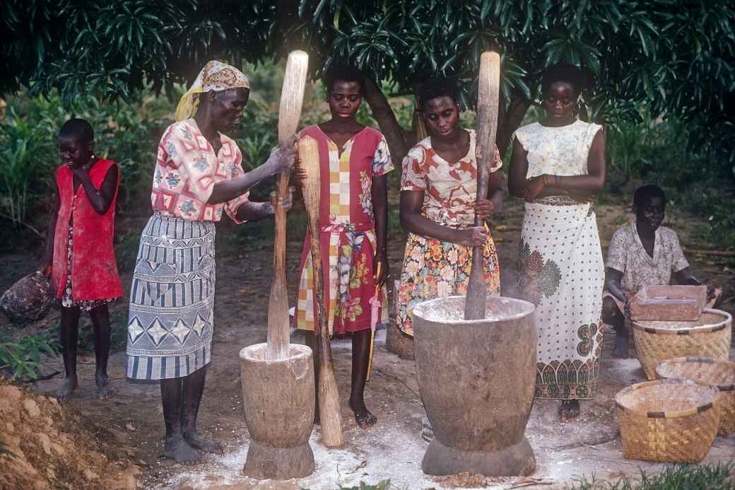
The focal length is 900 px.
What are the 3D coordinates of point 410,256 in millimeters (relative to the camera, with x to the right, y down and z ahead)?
(202, 54, 4246)

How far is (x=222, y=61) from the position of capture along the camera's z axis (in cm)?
505

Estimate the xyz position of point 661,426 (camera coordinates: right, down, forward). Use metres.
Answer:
(1.23, 0.76, 3.75)

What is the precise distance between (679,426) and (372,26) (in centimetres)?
237

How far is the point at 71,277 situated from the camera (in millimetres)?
4781

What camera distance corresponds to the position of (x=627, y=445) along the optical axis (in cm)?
389

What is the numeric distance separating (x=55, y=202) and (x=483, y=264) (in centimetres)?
240

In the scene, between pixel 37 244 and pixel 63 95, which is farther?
pixel 37 244

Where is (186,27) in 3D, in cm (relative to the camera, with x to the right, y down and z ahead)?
(-98, -118, 487)

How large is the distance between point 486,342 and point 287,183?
3.35ft

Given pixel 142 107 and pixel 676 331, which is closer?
pixel 676 331

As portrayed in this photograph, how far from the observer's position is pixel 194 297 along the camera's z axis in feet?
12.6

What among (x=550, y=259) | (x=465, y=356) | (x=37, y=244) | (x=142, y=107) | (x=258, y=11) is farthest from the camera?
(x=142, y=107)

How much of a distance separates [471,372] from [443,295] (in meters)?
0.73

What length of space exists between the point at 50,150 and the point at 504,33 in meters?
6.58

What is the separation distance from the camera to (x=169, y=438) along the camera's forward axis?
3.98 m

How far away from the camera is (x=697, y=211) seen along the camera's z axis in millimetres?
9305

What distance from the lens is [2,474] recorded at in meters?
3.40

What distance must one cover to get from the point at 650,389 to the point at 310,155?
192 centimetres

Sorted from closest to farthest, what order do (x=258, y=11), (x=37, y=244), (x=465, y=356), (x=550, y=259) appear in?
(x=465, y=356) < (x=550, y=259) < (x=258, y=11) < (x=37, y=244)

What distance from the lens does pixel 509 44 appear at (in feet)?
15.1

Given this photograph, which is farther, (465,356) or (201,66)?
(201,66)

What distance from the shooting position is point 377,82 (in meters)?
5.06
